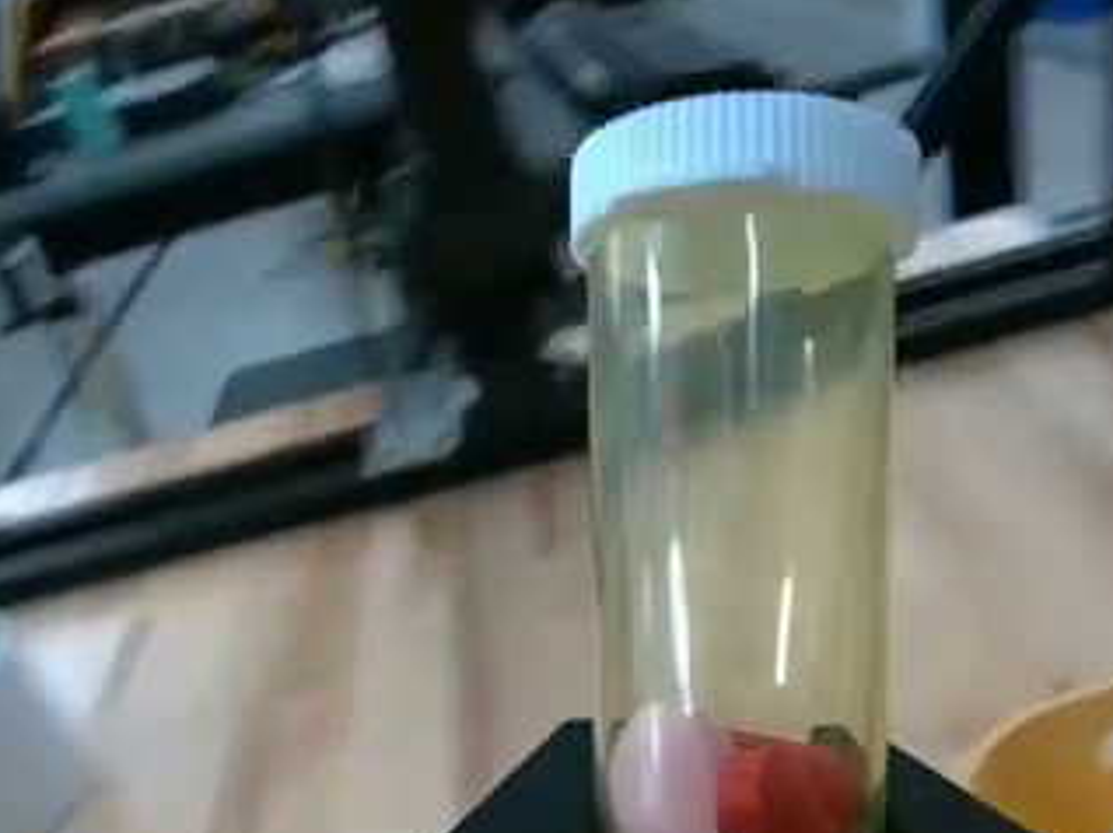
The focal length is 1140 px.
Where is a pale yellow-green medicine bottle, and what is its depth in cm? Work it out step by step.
Pixel: (740, 211)
Endpoints: (596, 556), (883, 556)
Size in pixels = 883 - 596 = 287 px
Real size ≈ 2.1 cm
Distance from the camera = focal length × real size / size in pixels = 1140 × 2.1 / 287 = 8.3 cm
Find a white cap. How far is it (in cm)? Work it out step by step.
Pixel: (803, 141)
Endpoints: (571, 175), (917, 172)
Size in pixels = √((917 - 571)² + (175 - 172)²) = 346 px
Real size ≈ 2.4 cm
Distance from the camera = focal length × real size / size in pixels = 1140 × 2.4 / 346 = 7.9 cm
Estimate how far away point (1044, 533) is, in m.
0.470
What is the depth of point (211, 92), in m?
0.948
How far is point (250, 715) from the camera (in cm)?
49.5
